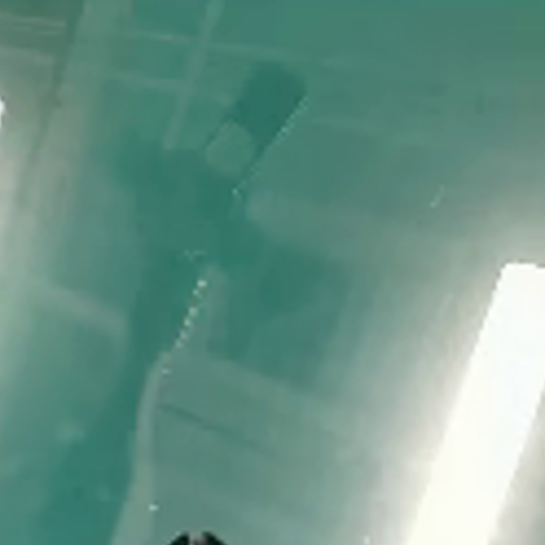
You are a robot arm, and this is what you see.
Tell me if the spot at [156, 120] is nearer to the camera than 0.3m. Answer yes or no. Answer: no
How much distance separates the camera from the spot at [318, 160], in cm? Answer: I'd say 43.6cm.
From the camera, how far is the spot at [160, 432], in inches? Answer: Around 17.8in.
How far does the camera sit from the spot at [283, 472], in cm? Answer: It's 42.0cm away.
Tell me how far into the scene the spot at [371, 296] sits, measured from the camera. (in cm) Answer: Estimated at 41.4cm.
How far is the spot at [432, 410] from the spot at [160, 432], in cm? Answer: Straight line: 12.7cm.
